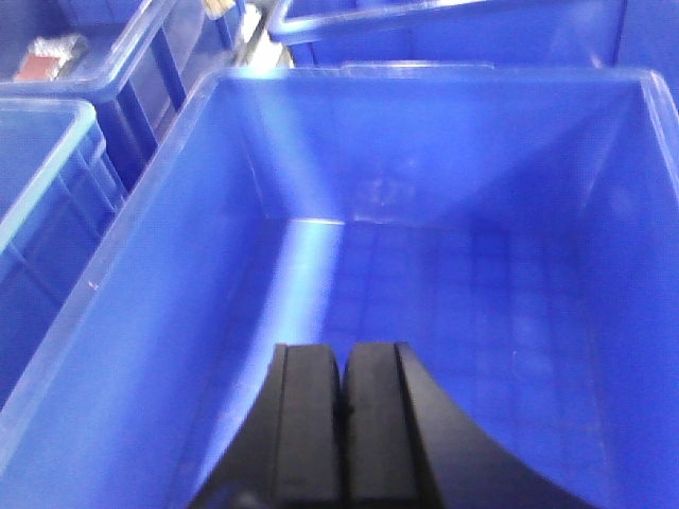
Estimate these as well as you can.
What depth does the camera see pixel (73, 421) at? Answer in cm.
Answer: About 28.5 centimetres.
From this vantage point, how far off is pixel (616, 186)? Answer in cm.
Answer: Close to 40.0 centimetres.
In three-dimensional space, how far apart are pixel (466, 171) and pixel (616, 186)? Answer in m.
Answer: They're about 0.117 metres apart.
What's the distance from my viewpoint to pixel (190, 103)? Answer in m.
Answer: Pixel (190, 103) sits about 0.420 metres away.
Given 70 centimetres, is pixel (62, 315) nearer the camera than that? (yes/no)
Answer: Yes.
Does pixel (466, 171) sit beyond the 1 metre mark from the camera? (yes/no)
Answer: No.
